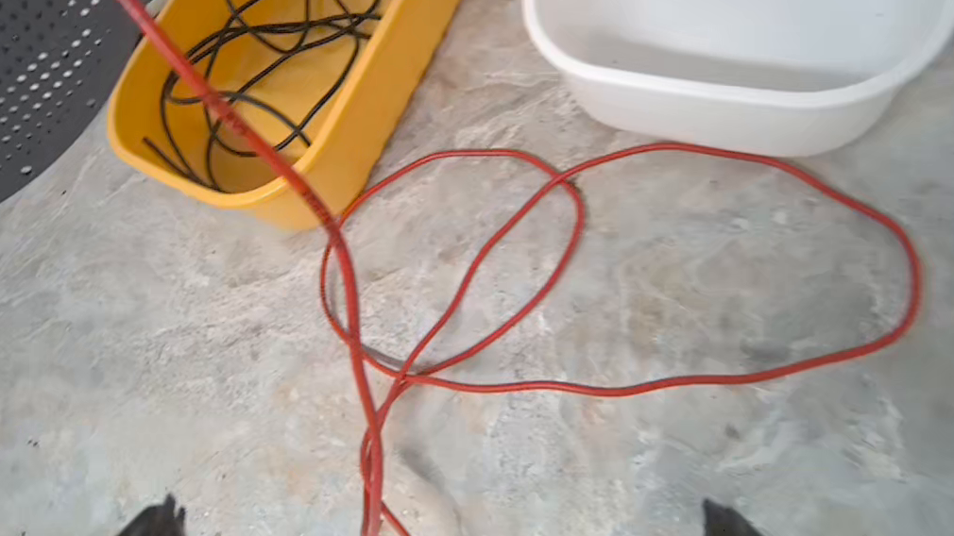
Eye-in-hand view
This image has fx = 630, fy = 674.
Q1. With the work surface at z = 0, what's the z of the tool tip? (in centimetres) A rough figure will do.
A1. About 19 cm

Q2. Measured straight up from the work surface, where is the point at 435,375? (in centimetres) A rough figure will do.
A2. About 0 cm

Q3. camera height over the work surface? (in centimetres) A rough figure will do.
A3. About 29 cm

